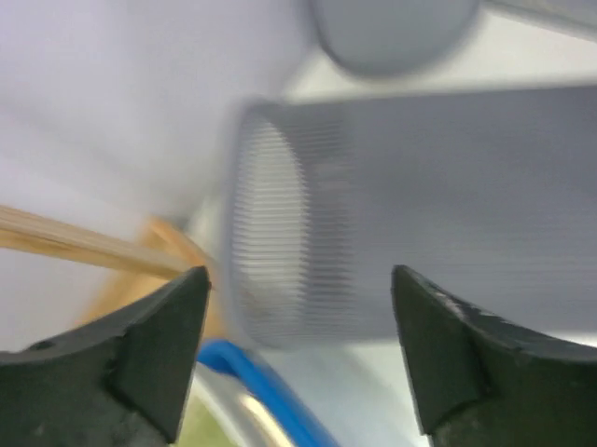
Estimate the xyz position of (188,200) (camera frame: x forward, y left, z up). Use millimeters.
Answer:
(613, 195, 37)

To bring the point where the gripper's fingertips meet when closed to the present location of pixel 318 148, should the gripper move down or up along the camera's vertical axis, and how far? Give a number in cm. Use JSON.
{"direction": "up", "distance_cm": 7.7}

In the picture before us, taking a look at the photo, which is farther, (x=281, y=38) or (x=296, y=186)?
(x=281, y=38)

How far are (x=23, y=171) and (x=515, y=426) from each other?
505 millimetres

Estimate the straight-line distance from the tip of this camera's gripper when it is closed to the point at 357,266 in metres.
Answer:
0.116

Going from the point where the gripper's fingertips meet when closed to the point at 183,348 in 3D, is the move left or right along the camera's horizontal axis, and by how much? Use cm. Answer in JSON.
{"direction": "left", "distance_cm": 3.6}

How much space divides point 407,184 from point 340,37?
36.9 centimetres

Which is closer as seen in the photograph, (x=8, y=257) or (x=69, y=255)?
(x=69, y=255)

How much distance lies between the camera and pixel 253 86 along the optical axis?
0.588 m

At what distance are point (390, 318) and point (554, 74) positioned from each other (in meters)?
0.407

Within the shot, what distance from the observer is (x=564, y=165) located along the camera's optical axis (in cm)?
23.9

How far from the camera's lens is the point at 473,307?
3.75 inches

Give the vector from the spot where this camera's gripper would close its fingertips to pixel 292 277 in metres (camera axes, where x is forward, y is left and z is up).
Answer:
(0.121, 0.006, -0.022)

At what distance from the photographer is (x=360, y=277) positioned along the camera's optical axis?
257 mm

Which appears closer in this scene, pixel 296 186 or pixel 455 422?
pixel 455 422

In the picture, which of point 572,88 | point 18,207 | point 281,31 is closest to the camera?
point 572,88

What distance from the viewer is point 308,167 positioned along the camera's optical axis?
281 mm

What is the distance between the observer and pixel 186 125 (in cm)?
53.4

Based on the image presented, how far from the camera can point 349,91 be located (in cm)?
55.3

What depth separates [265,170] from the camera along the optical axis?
0.292 m

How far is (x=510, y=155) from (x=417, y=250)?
0.300 feet

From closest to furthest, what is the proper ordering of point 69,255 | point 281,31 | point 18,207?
point 69,255 → point 18,207 → point 281,31

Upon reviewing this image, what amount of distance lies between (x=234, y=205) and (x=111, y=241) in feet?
0.614

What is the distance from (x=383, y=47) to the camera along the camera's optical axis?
20.00 inches

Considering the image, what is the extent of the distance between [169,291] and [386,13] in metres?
0.477

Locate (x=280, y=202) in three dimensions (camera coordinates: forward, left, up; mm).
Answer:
(282, 19, 16)

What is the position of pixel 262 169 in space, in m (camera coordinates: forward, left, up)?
(0.293, 0.034, 0.043)
